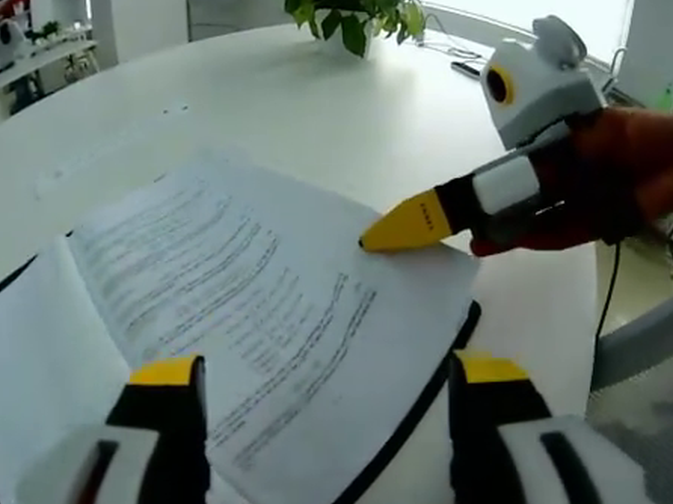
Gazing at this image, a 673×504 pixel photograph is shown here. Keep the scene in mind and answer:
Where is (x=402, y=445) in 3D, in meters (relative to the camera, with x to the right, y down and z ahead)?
(0.038, 0.112, 0.156)

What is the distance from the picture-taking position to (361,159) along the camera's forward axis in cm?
34.9

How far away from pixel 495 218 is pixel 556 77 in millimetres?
93

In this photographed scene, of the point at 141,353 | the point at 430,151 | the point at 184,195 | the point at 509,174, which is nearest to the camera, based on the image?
the point at 509,174

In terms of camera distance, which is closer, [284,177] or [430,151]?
[284,177]

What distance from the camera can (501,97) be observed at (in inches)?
6.75

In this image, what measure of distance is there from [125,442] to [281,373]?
4.99 inches

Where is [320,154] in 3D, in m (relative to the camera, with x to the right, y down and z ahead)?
(-0.018, -0.110, 0.349)

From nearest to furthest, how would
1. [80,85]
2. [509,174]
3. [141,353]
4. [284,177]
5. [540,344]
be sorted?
1. [509,174]
2. [141,353]
3. [540,344]
4. [284,177]
5. [80,85]

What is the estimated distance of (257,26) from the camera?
2339 millimetres

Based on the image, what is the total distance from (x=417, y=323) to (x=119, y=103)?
62.1cm

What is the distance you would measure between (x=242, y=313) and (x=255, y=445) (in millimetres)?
86

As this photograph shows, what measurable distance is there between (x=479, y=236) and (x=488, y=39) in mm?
2200

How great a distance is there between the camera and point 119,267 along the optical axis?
208 mm

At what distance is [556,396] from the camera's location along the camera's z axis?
17.1 centimetres

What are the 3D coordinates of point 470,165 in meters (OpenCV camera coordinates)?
(0.169, -0.105, 0.364)

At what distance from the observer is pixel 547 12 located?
1.303 meters

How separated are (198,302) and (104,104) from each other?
54.1 centimetres

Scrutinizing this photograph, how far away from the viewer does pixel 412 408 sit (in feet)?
0.558

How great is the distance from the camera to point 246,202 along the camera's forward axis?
27.5 cm

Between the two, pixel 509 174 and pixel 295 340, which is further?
pixel 295 340

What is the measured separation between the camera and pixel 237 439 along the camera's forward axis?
144 millimetres

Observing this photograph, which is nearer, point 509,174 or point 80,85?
point 509,174
